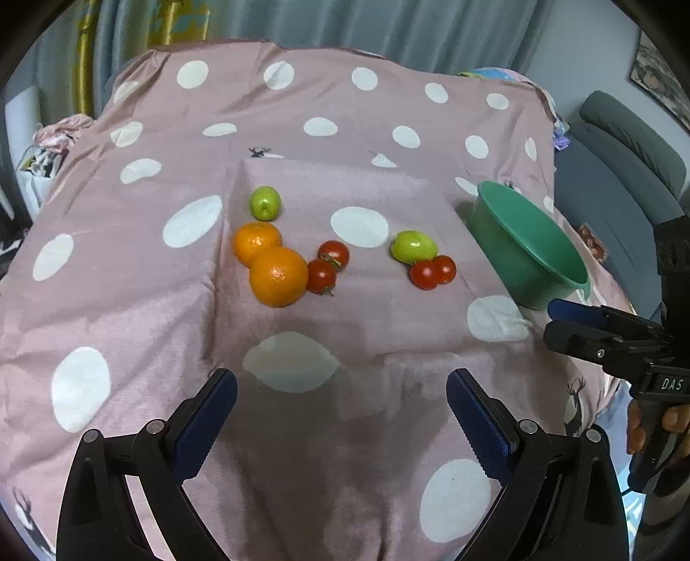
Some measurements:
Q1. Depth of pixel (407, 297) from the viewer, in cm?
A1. That's 24.7 centimeters.

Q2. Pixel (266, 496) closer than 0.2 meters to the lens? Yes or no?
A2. Yes

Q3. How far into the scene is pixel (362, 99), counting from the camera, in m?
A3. Its depth is about 0.483 meters.

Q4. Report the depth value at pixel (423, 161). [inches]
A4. 19.4 inches.

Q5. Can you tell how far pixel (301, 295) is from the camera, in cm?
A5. Pixel (301, 295) sits about 20.8 centimeters away.

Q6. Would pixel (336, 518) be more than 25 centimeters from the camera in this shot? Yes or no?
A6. No

